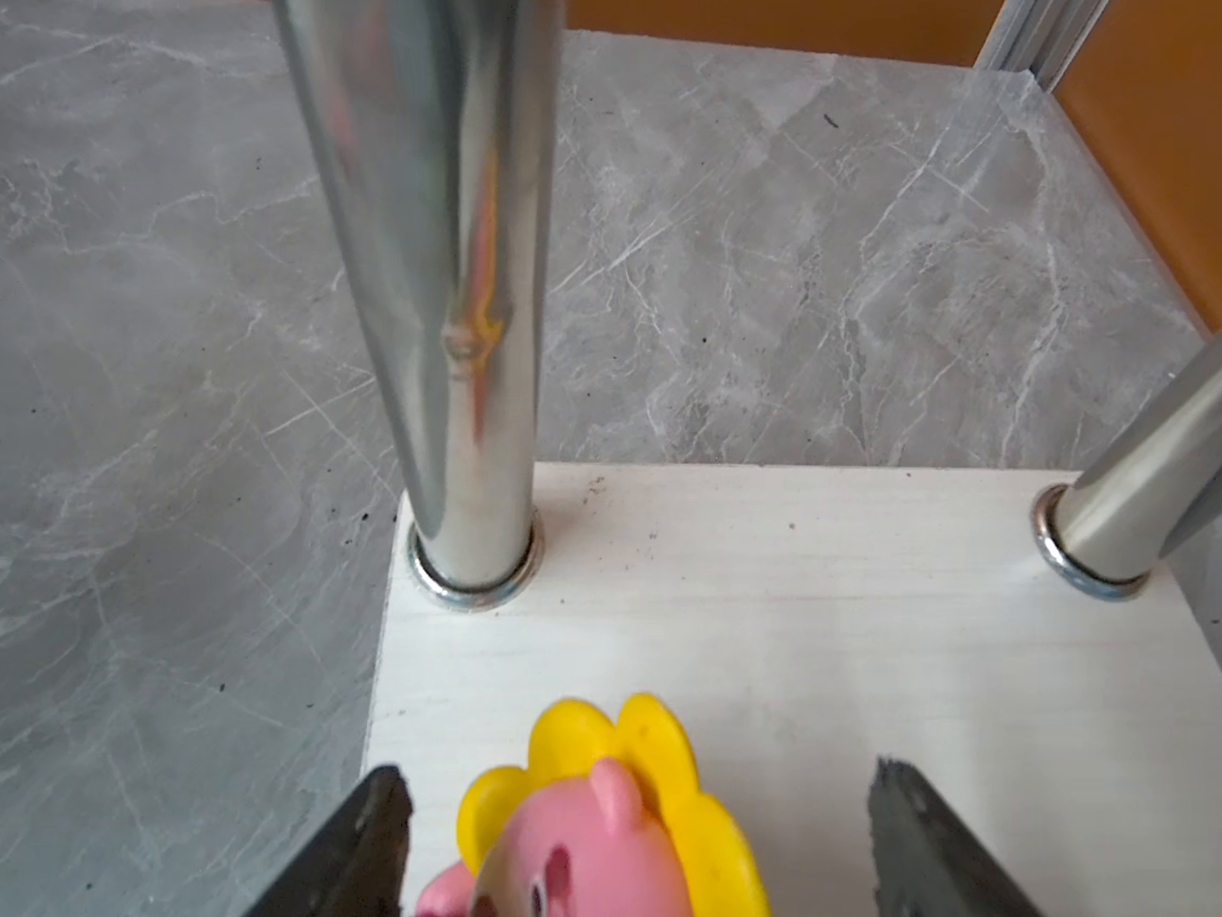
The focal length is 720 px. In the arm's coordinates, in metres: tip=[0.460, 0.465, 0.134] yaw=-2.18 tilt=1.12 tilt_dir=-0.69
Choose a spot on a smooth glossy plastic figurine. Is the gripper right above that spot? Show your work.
Smooth glossy plastic figurine: at (604, 887)
Spot straight below the gripper: (632, 799)
Offset right in the picture: about -0.004 m
Offset up in the picture: about -0.010 m
Picture right, in the arm's axes = (cos(yaw), sin(yaw)) = (cos(-2.18), sin(-2.18)) = (-0.572, -0.820)
Picture up, in the arm's axes = (-sin(yaw), cos(yaw)) = (0.820, -0.572)
Move = offset right * picture right + offset up * picture up = -0.004 * (-0.572, -0.820) + (-0.010) * (0.820, -0.572) = (-0.006, 0.009) m
Goal = tip + move = (0.460, 0.465) + (-0.006, 0.009) = (0.454, 0.474) m
Length of the move = sqrt((-0.006)^2 + 0.009^2) = 0.011 m
Lined up (within 0.02 m)? 0.011 < 0.02, so yes
